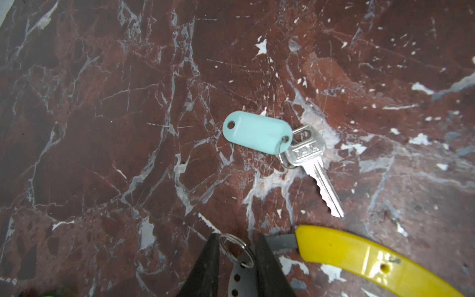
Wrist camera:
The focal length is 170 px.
Query: How distant is the key from the gripper fingertips? Round it.
Result: About 6 cm.
